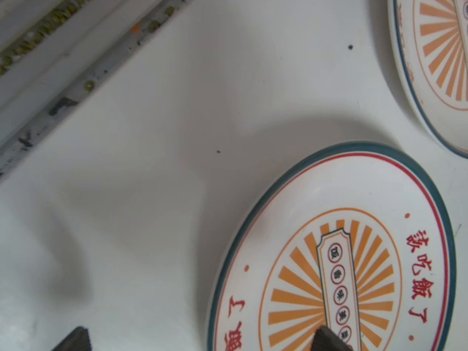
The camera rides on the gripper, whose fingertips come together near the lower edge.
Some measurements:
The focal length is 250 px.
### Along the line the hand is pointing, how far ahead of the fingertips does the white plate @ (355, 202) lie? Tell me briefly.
Approx. 6.9 centimetres.

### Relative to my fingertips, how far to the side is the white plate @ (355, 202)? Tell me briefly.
Best guess: 9.5 centimetres to the right.

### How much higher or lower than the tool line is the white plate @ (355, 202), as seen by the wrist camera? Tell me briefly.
Approximately 1.8 centimetres up.

